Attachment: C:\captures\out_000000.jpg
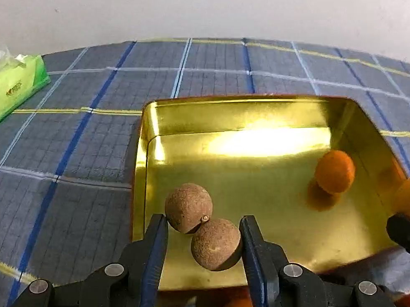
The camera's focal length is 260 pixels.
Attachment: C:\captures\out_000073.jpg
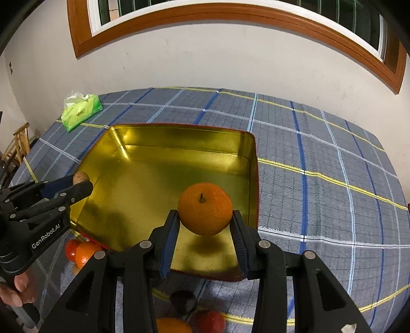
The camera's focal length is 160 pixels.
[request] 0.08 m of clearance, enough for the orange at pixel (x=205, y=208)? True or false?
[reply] true
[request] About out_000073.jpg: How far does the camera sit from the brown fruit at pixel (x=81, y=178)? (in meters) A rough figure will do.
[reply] It's 0.14 m away.
